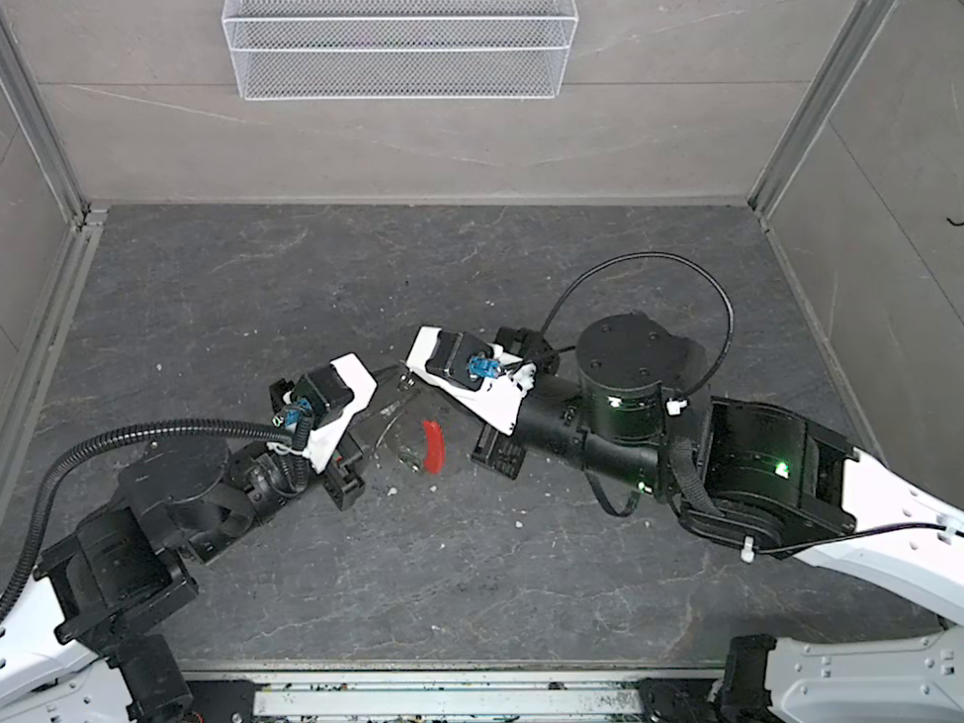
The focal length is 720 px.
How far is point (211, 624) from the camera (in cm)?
81.6
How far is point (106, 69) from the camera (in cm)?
106.5
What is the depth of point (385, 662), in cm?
80.0
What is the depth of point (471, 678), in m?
0.783
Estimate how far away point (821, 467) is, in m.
0.423
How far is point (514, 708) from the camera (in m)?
0.765
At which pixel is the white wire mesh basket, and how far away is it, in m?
(325, 49), 0.948 m
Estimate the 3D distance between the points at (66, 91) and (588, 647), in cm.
103.5
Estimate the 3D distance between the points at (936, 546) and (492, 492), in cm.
55.2
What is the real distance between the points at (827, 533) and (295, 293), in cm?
81.6
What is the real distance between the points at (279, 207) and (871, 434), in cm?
95.4
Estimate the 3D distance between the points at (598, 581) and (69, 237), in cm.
99.0
